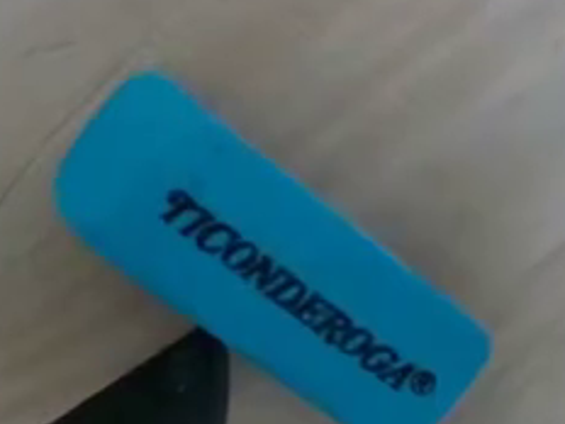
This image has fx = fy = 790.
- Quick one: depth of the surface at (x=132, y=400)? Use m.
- 0.082 m
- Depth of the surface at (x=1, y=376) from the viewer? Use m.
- 0.091 m
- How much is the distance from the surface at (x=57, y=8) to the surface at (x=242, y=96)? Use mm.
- 21 mm
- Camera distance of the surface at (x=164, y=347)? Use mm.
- 94 mm
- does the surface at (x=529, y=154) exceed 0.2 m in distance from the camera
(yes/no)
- no
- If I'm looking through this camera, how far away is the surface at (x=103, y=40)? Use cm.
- 8.5 cm
